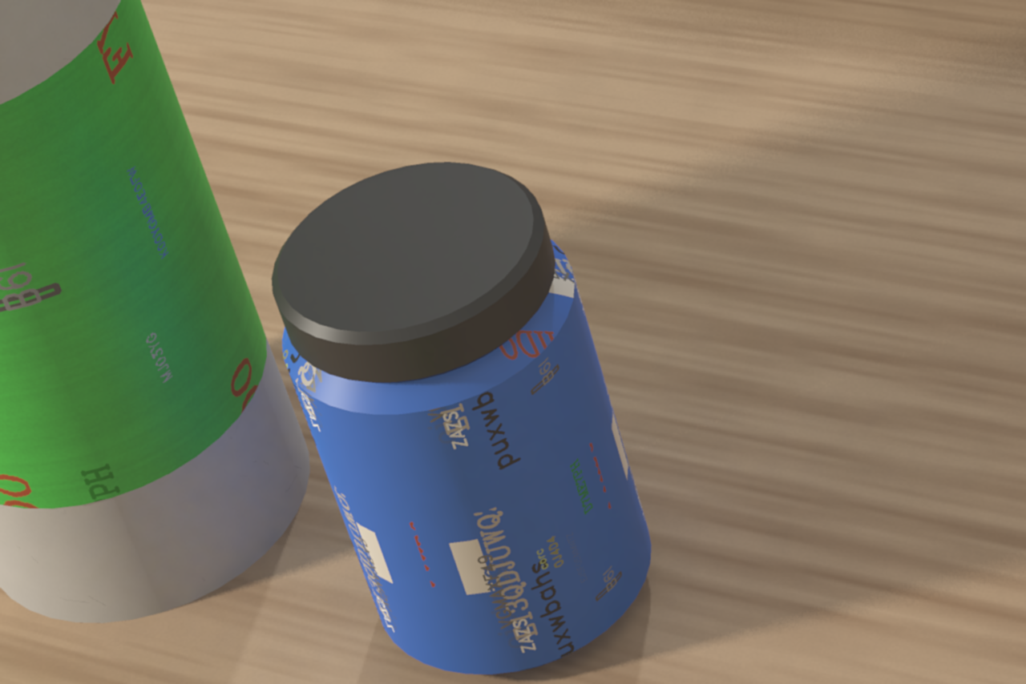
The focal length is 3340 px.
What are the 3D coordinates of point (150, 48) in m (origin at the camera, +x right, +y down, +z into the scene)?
(-0.084, -0.068, 0.775)

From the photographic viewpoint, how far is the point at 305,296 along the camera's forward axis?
735 mm

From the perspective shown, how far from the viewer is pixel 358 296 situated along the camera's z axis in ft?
2.396

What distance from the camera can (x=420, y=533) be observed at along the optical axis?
75.3 cm

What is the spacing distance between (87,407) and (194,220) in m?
0.051

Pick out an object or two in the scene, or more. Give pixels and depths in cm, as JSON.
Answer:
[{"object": "jar", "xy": [462, 417], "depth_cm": 72.9}]

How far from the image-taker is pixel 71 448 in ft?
2.615

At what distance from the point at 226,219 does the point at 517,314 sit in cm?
24.3

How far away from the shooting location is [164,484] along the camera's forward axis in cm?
81.1

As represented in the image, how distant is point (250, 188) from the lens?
96.3cm

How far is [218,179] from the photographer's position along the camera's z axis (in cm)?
97.1

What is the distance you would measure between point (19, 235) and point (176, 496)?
3.50 inches

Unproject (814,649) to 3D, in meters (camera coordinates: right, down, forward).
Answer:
(0.070, 0.071, 0.769)

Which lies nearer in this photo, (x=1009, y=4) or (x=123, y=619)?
(x=123, y=619)

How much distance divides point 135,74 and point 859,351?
0.202 metres

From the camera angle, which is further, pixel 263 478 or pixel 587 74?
pixel 587 74

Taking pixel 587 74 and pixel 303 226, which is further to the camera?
pixel 587 74

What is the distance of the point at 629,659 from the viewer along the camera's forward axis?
0.781m
